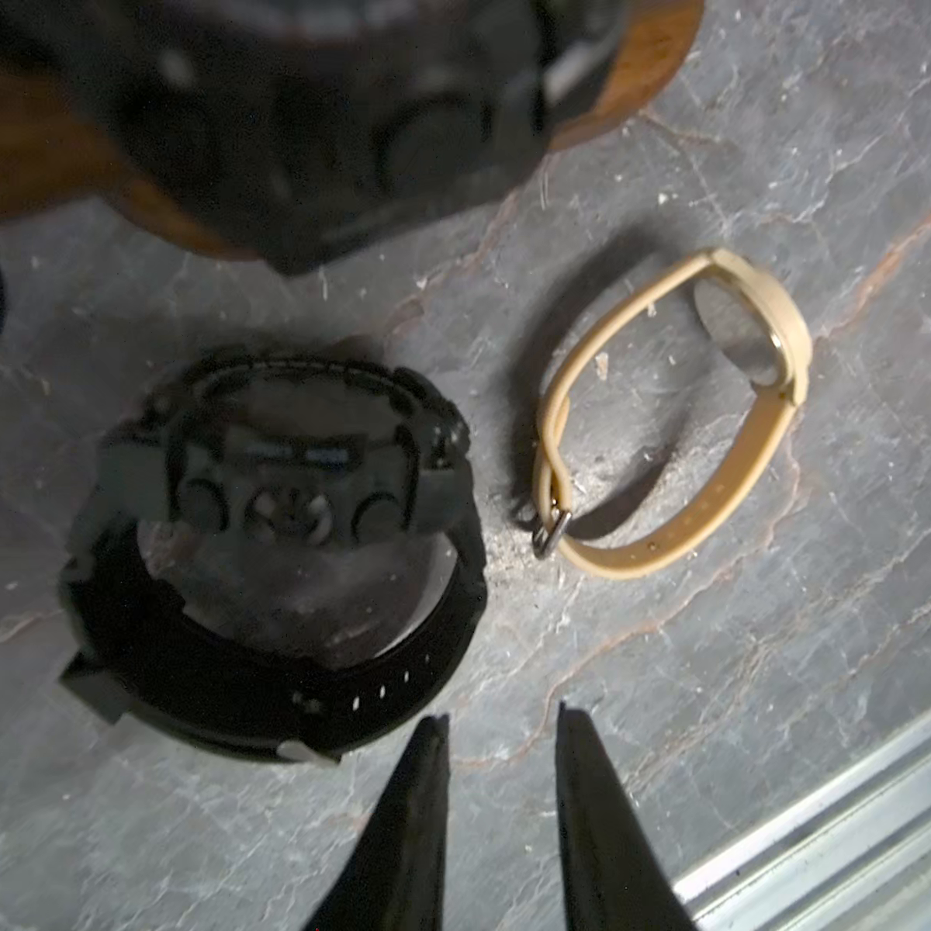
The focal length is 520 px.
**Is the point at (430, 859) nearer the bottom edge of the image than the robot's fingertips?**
Yes.

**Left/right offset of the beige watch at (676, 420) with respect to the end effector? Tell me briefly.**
From here, 49mm to the right.

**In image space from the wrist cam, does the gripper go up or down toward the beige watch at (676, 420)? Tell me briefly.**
Shift up, then it points at the beige watch at (676, 420).

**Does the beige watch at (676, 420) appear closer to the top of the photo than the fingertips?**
Yes.

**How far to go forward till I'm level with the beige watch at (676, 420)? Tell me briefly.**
I'd say 70mm.

